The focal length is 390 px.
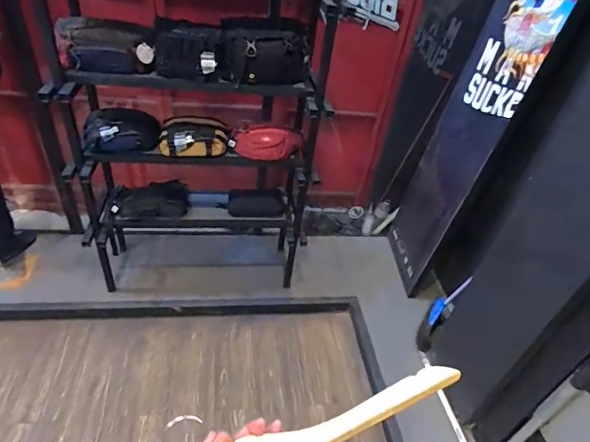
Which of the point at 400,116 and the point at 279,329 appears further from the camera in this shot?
the point at 400,116

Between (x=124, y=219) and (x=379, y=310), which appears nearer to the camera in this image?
(x=124, y=219)

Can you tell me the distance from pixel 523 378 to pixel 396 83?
1.500 metres

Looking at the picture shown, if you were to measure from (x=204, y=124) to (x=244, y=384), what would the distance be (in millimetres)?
1062

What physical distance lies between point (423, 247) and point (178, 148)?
1223 mm

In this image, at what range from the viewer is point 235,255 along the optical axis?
7.565 ft

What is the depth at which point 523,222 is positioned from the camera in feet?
3.911

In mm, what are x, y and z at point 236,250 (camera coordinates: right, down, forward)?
(-342, 169, 2294)

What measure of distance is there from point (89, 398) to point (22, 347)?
1.356 feet

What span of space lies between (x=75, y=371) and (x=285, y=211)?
109.7 centimetres

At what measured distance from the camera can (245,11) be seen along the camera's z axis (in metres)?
1.868

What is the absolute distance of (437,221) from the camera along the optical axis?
6.084 ft

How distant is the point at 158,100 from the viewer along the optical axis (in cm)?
171.2

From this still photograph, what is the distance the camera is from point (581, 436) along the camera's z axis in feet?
3.469

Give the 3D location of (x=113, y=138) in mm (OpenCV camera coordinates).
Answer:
(-636, -291, 1382)

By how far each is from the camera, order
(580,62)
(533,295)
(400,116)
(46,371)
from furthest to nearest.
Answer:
(400,116), (46,371), (580,62), (533,295)

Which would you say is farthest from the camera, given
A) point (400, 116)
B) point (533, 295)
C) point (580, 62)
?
point (400, 116)

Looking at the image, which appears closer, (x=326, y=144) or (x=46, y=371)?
(x=46, y=371)

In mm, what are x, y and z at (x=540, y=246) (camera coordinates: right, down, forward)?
(717, 76, 1146)

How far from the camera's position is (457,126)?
5.632ft

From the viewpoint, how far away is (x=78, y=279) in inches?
72.77

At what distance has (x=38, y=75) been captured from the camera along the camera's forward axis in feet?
5.423

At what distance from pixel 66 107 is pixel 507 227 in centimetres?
144.7
